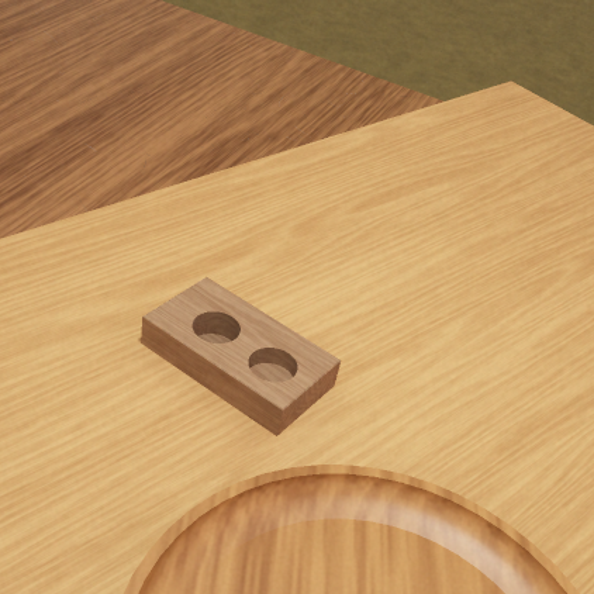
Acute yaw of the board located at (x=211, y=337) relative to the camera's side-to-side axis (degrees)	37
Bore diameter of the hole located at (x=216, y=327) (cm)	2.2
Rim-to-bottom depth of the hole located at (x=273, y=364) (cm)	0.9
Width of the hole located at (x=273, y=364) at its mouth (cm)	2.2
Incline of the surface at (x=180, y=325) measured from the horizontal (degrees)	0
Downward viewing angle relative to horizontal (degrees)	38
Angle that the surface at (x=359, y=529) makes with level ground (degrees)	0
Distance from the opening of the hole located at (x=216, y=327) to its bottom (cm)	1.4
